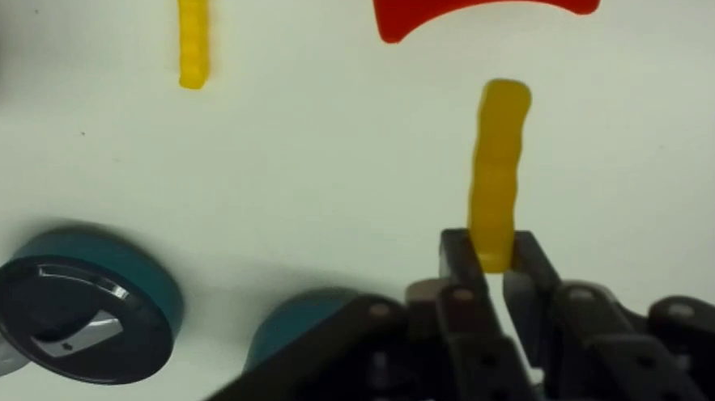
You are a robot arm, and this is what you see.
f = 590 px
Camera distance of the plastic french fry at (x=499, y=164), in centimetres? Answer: ~15.5 centimetres
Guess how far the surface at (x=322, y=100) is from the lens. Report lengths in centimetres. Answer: ~30.1 centimetres
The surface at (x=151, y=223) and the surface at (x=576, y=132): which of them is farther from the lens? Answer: the surface at (x=151, y=223)
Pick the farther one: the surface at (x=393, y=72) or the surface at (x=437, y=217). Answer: the surface at (x=437, y=217)
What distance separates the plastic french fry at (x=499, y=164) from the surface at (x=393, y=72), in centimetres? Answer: ~14.5 centimetres
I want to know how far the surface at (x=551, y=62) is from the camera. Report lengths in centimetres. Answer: ~27.9 centimetres
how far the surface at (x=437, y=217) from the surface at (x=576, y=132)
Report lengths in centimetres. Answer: ~8.8 centimetres
